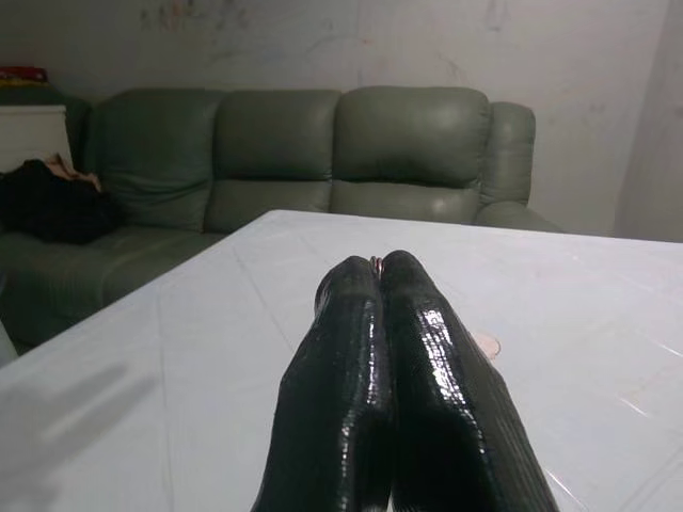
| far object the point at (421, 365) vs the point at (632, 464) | the point at (632, 464) |
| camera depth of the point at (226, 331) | 42.8 centimeters |
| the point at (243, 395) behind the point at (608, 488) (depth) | 7.6 centimeters |
